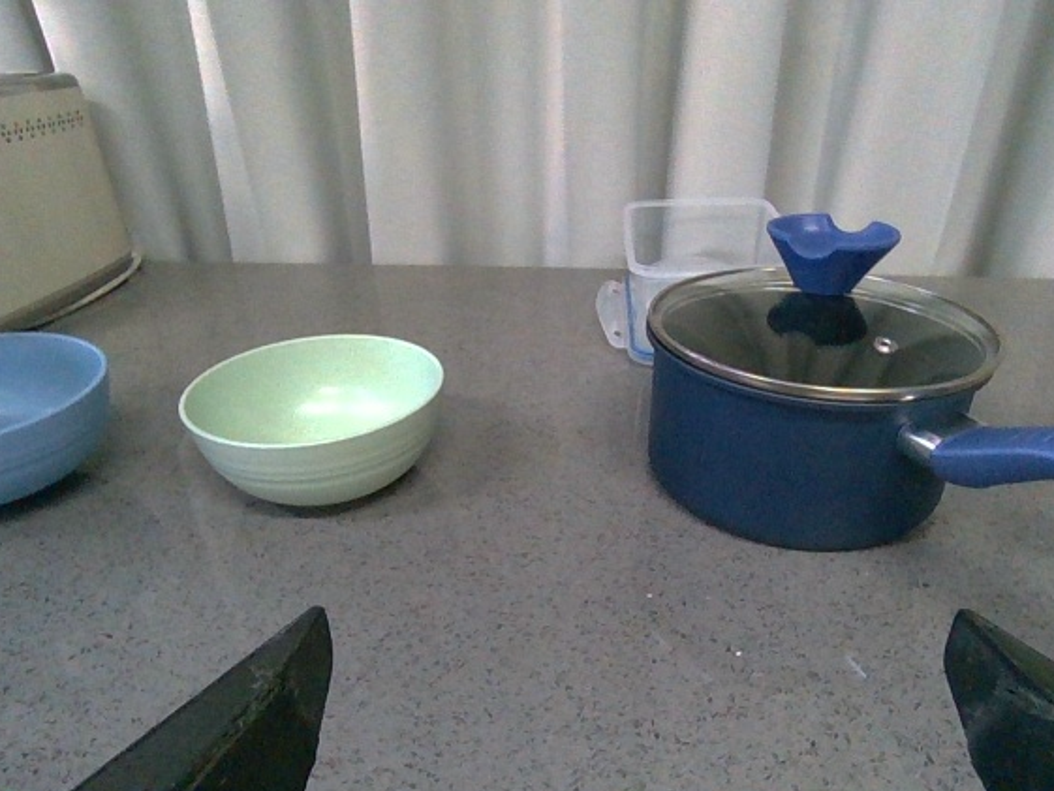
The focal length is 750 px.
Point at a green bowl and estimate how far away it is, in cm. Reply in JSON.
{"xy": [305, 421], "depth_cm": 44.7}
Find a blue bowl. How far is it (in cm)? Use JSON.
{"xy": [32, 386], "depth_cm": 44.4}
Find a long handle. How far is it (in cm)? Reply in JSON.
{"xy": [977, 455], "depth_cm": 29.3}
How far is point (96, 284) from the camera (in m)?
0.696
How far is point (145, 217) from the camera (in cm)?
77.2
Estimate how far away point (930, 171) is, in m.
0.700
